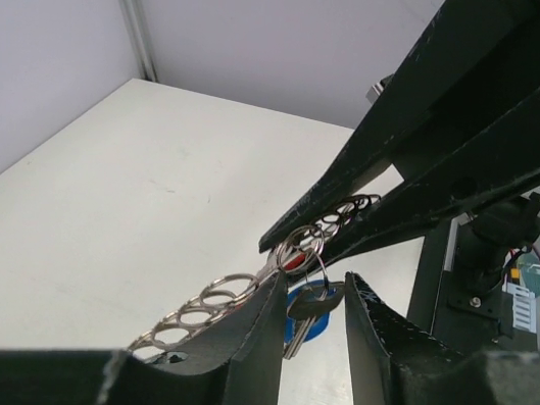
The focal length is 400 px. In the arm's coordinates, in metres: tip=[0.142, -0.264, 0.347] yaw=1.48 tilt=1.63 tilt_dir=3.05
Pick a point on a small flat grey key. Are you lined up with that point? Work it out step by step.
Small flat grey key: at (313, 305)
Going straight down, the gripper lands at: (312, 312)
Error right in the image: about 0.001 m
Error up in the image: about 0.003 m
Image right, in the arm's axes = (cos(yaw), sin(yaw)) = (cos(1.48), sin(1.48)) = (0.091, 0.996)
Image up, in the arm's axes = (-sin(yaw), cos(yaw)) = (-0.996, 0.091)
Move = error right * image right + error up * image up = 0.001 * (0.091, 0.996) + 0.003 * (-0.996, 0.091) = (-0.003, 0.001) m
Target = tip + move = (0.142, -0.264) + (-0.003, 0.001) = (0.139, -0.263) m
Distance to move = sqrt((-0.003)^2 + 0.001^2) = 0.003 m
Lined up (within 0.02 m)? 0.003 < 0.02, so yes
